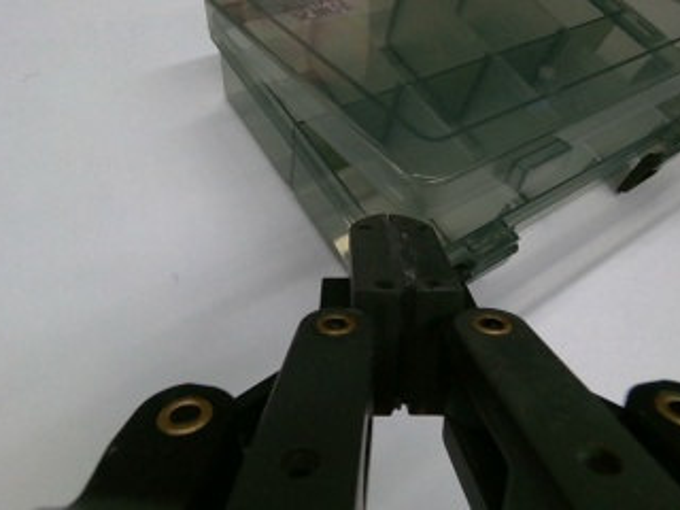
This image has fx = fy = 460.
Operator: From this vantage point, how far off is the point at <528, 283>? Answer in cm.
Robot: ~19 cm
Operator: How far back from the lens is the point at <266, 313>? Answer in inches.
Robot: ~7 in
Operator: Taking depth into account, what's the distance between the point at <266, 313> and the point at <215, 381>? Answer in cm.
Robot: ~3 cm
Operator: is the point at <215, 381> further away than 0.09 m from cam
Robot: yes
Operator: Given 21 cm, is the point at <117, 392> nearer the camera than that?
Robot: yes
